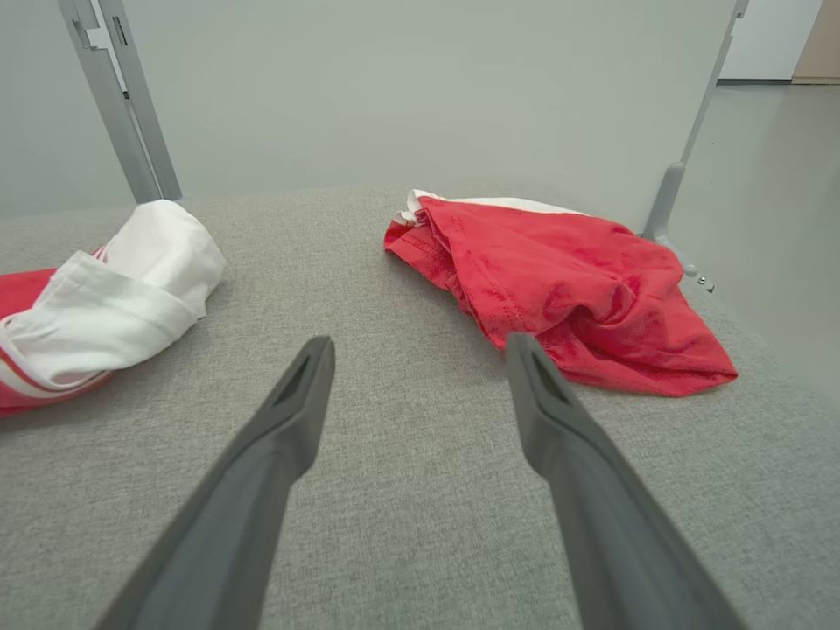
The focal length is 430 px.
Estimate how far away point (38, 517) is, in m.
0.167
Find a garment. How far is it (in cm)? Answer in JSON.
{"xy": [546, 269], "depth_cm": 21.1}
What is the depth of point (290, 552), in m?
0.163
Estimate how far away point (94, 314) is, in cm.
19.6
